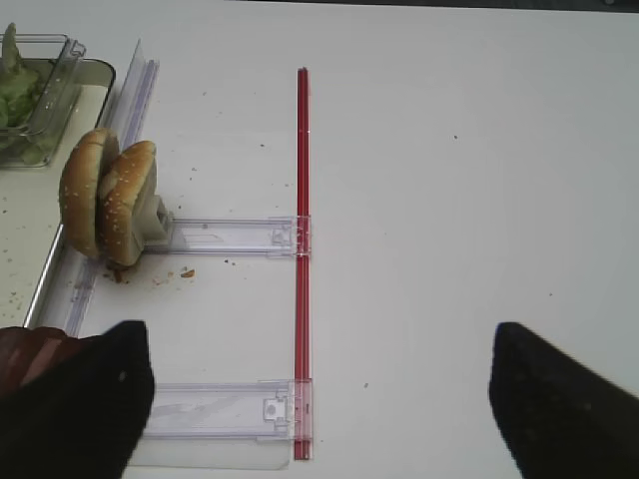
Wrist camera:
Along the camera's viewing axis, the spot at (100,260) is 0.384 m out.
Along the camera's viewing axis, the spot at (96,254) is 0.336 m out.
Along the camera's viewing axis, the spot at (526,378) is 0.101 m out.
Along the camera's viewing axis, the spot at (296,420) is 0.320 m out.
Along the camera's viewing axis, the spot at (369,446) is 0.314 m out.
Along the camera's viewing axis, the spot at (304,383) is 0.335 m out.
